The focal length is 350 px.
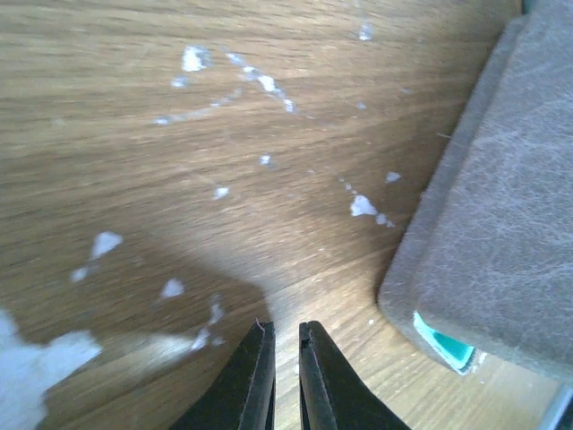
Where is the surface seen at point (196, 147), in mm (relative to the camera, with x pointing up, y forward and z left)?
(16, 79, 20)

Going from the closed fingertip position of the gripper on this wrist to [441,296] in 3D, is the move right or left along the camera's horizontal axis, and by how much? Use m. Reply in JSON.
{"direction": "right", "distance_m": 0.043}

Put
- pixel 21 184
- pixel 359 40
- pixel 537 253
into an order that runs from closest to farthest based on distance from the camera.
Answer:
1. pixel 21 184
2. pixel 537 253
3. pixel 359 40

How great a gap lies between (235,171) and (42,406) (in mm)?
62

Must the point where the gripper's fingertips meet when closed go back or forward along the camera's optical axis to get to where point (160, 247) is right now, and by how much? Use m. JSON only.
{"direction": "back", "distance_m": 0.018}

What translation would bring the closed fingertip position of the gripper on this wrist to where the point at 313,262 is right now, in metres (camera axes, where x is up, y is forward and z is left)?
(0.021, 0.012, -0.008)

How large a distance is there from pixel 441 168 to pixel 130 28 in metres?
0.120

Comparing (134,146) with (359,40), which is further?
(359,40)

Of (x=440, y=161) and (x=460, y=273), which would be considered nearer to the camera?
(x=460, y=273)

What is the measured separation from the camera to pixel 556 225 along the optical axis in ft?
0.291

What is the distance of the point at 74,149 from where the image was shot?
2.54 inches

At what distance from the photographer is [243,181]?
88mm

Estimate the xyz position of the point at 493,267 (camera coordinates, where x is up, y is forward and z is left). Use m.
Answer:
(-0.013, 0.092, -0.055)

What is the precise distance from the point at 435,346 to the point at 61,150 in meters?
0.130

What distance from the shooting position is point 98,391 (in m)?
0.072

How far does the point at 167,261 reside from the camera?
0.257ft

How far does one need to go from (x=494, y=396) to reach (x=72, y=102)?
0.283 m

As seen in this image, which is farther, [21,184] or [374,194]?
[374,194]

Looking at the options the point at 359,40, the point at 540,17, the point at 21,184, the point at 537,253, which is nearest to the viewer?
the point at 21,184

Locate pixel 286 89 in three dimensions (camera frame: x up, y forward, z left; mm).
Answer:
(34, 93, 0)

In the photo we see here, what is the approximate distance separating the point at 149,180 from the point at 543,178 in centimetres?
10.3

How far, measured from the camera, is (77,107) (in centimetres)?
6.4

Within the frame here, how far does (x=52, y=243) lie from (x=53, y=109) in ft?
0.079

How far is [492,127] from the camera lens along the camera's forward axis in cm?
11.6

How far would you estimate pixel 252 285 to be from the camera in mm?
94

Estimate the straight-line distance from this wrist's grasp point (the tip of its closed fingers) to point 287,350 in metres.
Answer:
0.011

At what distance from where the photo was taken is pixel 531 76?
11.9 centimetres
